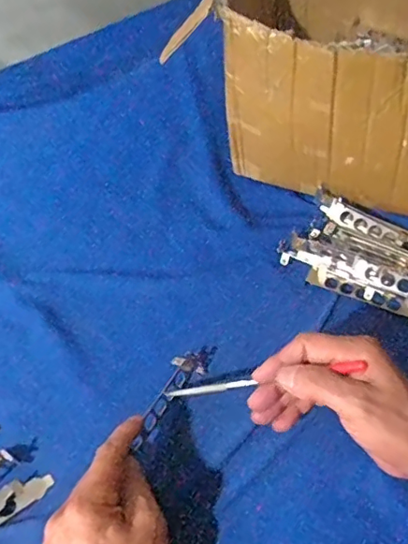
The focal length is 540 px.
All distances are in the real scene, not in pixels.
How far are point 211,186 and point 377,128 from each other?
0.686 feet

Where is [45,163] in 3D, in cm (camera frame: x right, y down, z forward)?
(-19.7, -13.7, 68.4)

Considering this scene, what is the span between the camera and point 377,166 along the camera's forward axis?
1.651 feet

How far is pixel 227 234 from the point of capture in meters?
0.573

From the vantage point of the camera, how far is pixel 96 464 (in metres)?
0.382

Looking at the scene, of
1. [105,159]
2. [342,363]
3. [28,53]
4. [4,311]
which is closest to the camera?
[342,363]

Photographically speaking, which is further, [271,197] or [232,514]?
[271,197]

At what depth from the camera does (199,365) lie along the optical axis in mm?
483

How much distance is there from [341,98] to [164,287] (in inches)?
9.69

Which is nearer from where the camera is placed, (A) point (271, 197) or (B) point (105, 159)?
(A) point (271, 197)

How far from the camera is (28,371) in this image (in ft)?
1.675

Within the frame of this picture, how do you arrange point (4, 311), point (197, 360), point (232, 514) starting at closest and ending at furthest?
point (232, 514)
point (197, 360)
point (4, 311)

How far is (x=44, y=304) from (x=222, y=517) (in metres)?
0.271

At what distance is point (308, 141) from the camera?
0.511 m

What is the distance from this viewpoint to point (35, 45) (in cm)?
108.1

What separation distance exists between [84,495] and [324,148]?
35.8 cm

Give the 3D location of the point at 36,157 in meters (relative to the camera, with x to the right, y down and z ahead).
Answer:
(-0.209, -0.145, 0.691)

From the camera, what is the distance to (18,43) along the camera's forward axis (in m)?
1.075

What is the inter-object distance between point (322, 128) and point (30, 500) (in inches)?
15.71

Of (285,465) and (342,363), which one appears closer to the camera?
(342,363)

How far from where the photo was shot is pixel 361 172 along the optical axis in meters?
0.517

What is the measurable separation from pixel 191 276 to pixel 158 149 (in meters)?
0.199

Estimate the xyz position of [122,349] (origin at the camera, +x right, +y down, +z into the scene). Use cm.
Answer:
(-7.5, 7.1, 50.9)
